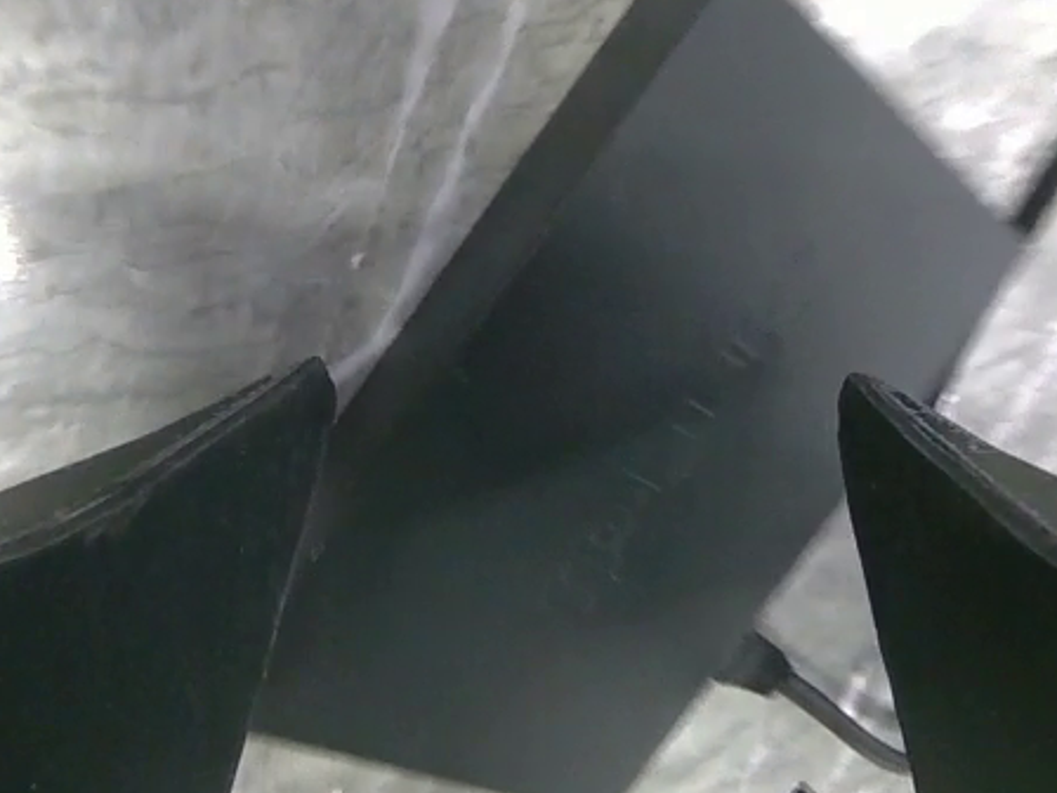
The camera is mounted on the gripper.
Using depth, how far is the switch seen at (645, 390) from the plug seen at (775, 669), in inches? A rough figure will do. approximately 4 in
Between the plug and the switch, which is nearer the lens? the switch
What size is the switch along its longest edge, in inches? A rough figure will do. approximately 6 in
